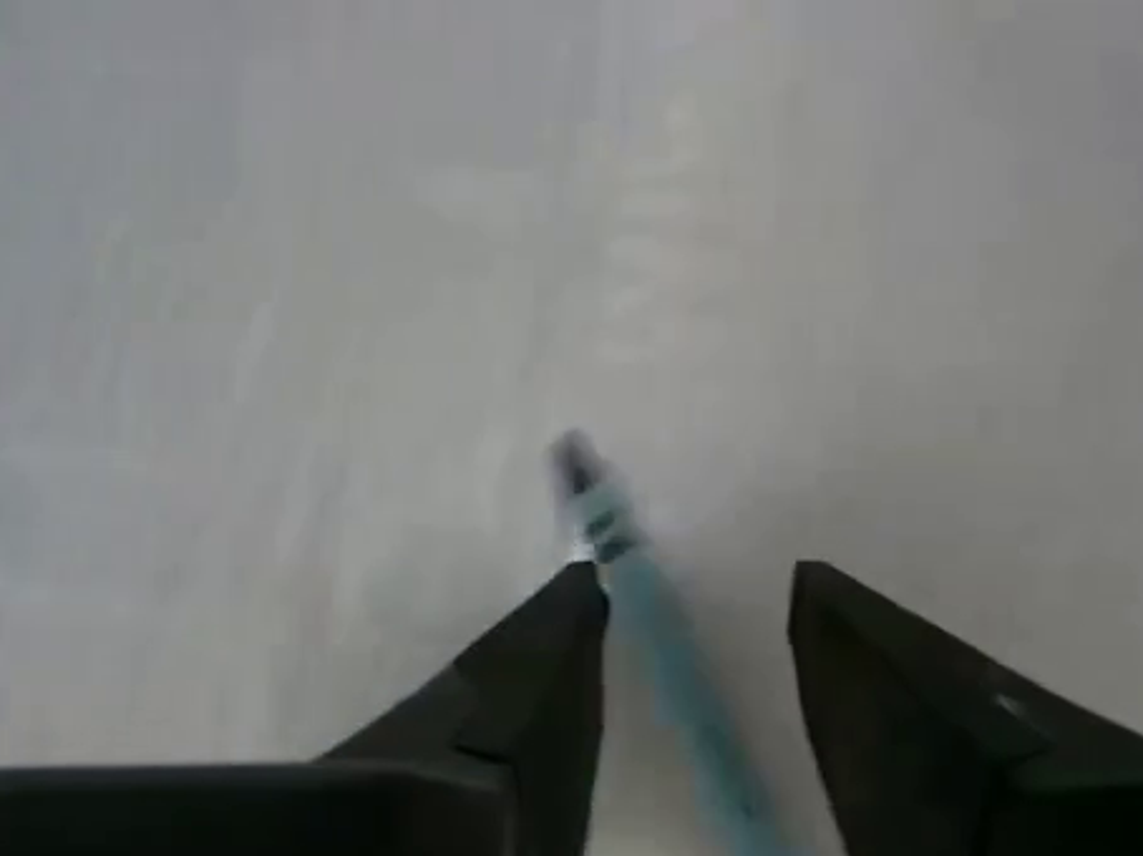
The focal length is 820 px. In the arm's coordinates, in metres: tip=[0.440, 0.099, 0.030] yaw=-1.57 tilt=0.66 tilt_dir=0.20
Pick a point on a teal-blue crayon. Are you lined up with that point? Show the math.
Teal-blue crayon: at (648, 638)
Spot straight below the gripper: (702, 610)
Error right in the image ≈ -0.008 m
Error up in the image ≈ -0.003 m
Image right, in the arm's axes = (cos(yaw), sin(yaw)) = (cos(-1.57), sin(-1.57)) = (0.001, -1.000)
Image up, in the arm's axes = (-sin(yaw), cos(yaw)) = (1.000, 0.001)
Move = error right × image right + error up × image up = -0.008 × (0.001, -1.000) + (-0.003) × (1.000, 0.001) = (-0.003, 0.008) m
New position = tip + move = (0.440, 0.099) + (-0.003, 0.008) = (0.437, 0.107) m
Distance to move = √((-0.003)² + 0.008²) = 0.009 m
Lined up (within 0.02 m)? 0.009 < 0.02, so yes
